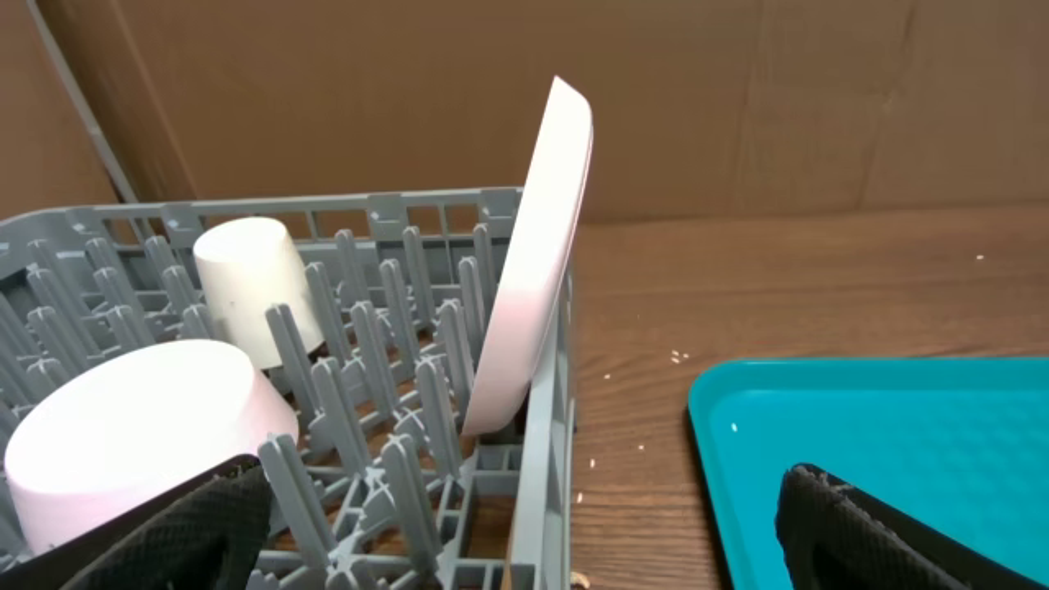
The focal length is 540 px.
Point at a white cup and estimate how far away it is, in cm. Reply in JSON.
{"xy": [249, 261], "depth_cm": 33.6}
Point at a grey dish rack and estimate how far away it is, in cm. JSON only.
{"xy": [86, 240], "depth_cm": 44.2}
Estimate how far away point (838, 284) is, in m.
0.460
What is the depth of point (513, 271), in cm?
19.6
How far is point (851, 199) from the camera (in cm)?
58.7
